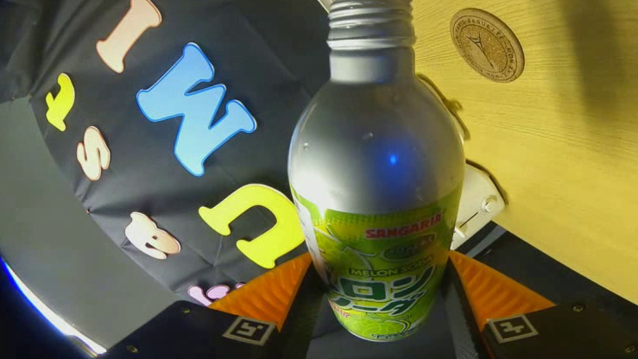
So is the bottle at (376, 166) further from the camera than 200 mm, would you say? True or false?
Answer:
False
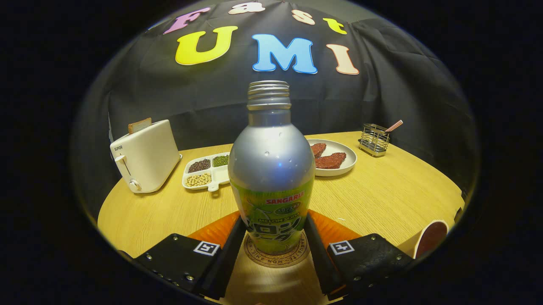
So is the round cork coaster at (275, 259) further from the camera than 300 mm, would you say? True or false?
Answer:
False
